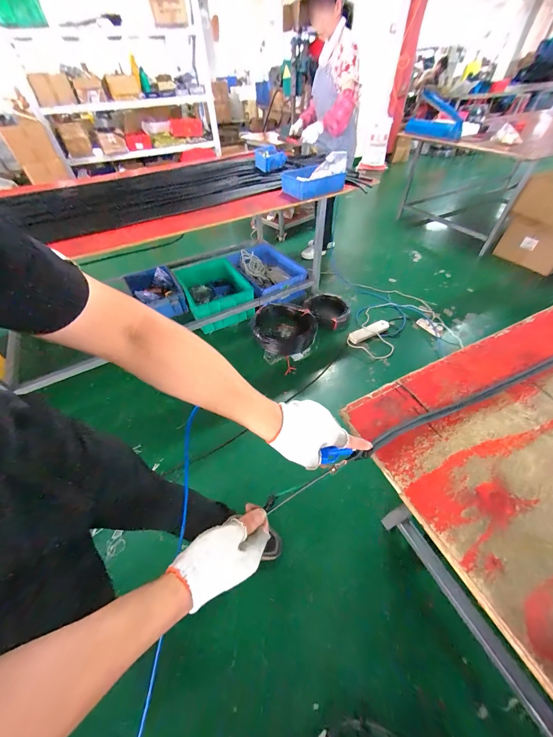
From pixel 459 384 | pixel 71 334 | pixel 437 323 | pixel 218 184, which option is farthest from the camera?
pixel 437 323

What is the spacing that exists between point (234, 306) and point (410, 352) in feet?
3.696

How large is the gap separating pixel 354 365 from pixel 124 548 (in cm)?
138.8

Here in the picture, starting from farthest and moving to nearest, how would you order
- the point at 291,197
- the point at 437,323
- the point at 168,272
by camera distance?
the point at 168,272, the point at 437,323, the point at 291,197

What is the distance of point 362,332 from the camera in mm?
1683

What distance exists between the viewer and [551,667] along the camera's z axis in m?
0.293

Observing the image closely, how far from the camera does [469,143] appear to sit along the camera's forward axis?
1.851 metres

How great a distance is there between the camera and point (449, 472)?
1.413 feet

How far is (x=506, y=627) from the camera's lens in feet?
1.035

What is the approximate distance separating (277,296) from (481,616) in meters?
1.737

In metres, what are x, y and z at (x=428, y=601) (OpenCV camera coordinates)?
(0.480, 0.736, 0.829)

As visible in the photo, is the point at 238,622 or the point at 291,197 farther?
the point at 291,197

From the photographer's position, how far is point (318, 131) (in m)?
1.628

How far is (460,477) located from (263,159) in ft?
5.853

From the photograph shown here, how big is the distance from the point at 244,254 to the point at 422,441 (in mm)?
2027

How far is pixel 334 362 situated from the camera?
5.270 feet

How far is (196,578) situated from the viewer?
12.30 inches

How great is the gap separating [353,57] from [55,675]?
2.555m

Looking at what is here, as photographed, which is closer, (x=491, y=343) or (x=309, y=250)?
(x=491, y=343)

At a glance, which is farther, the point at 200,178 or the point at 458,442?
the point at 200,178

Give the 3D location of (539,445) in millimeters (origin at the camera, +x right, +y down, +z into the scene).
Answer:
(451, 132, 451)

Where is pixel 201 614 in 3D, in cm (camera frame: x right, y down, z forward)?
(-27.0, 89.0, 94.9)

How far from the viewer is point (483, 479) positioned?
42.2cm
